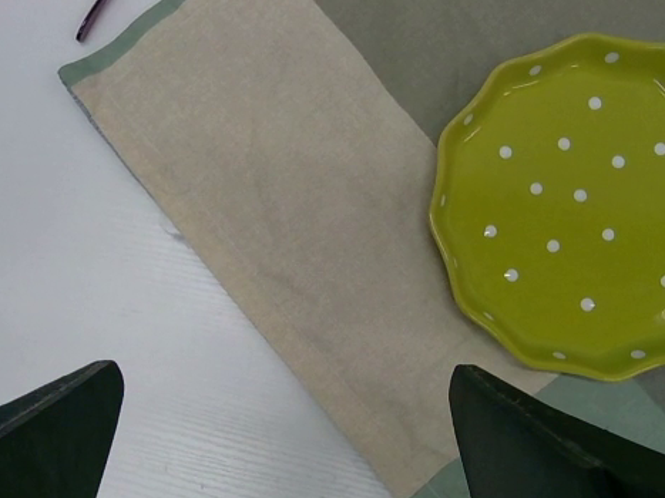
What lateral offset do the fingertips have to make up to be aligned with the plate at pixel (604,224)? Right by 7.1 inches
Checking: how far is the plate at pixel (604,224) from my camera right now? 12.8 inches
